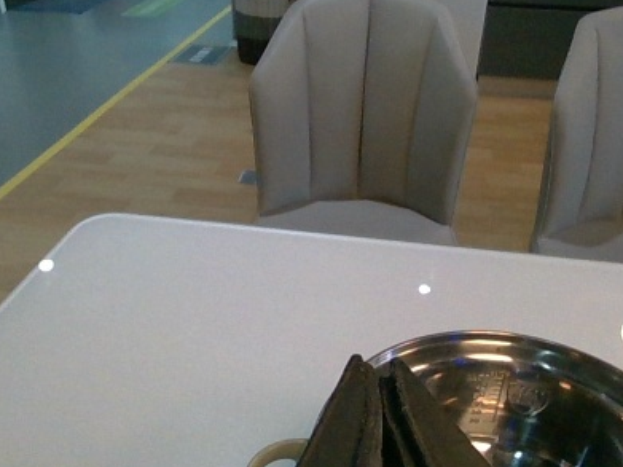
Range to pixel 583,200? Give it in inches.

54.9 in

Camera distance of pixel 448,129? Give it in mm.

1338 mm

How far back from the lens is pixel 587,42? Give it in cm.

127.6 cm

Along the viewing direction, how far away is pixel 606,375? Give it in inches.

16.0 in

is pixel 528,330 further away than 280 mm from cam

yes

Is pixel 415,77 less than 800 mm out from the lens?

no

